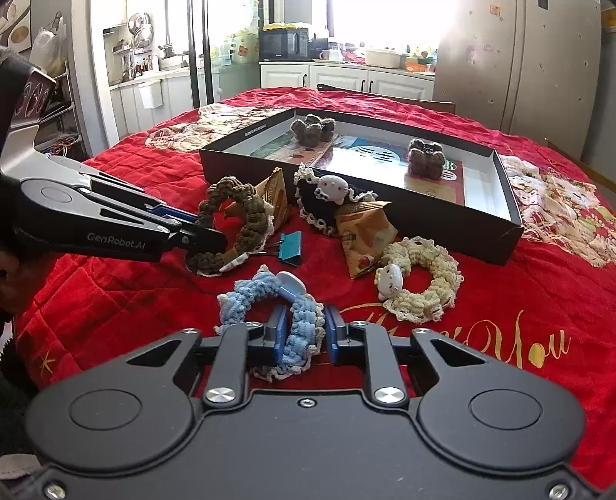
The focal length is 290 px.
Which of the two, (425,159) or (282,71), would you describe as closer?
(425,159)

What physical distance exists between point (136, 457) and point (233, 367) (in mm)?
36

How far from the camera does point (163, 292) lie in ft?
0.592

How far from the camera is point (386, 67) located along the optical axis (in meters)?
1.658

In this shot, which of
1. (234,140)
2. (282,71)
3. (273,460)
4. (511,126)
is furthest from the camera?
(282,71)

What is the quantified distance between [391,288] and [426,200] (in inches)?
3.14

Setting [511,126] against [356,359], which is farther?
[511,126]

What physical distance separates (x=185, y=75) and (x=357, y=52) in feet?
4.918

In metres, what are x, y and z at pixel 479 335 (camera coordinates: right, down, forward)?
(0.110, 0.059, 0.151)

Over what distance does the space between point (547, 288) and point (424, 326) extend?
13.3 centimetres

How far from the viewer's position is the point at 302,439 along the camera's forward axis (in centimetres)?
4.4

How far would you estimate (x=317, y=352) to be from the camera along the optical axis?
5.05 inches

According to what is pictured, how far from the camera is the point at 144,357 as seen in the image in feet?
0.222

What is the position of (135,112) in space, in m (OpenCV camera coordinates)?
(-2.067, -1.571, 2.758)

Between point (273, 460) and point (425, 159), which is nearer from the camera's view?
point (273, 460)

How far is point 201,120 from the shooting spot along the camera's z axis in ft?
1.735

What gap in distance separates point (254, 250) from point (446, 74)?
147.9cm

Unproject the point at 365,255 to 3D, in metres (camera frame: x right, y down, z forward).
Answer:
(0.041, 0.009, 0.194)

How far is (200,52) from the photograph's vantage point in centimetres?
158.5

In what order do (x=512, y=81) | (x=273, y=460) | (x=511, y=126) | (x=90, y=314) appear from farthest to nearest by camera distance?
1. (x=511, y=126)
2. (x=512, y=81)
3. (x=90, y=314)
4. (x=273, y=460)

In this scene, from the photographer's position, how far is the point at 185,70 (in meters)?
2.078

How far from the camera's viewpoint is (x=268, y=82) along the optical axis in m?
2.032

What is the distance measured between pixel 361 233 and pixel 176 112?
289.5cm
